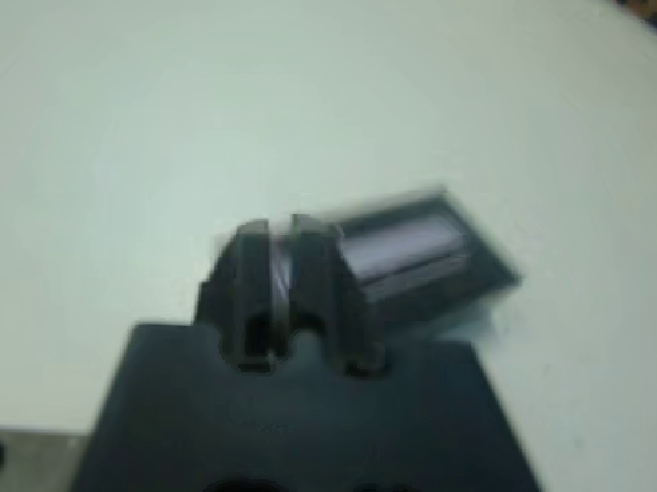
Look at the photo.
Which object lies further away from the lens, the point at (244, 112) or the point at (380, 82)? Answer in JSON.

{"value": "point at (380, 82)"}

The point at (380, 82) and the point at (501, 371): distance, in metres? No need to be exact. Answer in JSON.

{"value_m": 0.26}

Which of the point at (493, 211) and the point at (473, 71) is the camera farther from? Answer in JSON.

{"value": "point at (473, 71)"}

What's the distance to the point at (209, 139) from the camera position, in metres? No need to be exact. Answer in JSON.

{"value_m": 0.24}

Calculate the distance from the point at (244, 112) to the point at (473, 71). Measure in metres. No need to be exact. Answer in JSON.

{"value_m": 0.26}

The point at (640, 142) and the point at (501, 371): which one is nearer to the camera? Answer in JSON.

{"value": "point at (501, 371)"}

